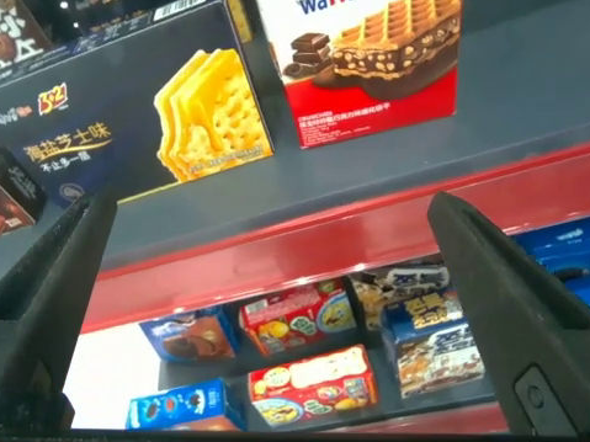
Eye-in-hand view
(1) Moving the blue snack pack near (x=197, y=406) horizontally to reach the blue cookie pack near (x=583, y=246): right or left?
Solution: Right
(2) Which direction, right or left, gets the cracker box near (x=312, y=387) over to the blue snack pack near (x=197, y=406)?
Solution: Left
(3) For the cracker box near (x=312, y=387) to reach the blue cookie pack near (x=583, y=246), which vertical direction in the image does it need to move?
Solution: Up
